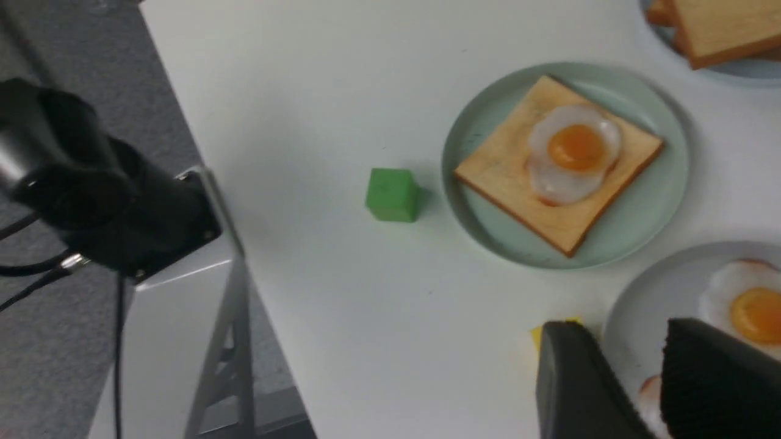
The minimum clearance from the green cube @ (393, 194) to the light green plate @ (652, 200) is 0.9 inches.
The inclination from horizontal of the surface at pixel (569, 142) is 4°.
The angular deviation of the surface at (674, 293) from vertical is 81°.
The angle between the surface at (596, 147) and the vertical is 71°.
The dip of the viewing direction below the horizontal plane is 62°.
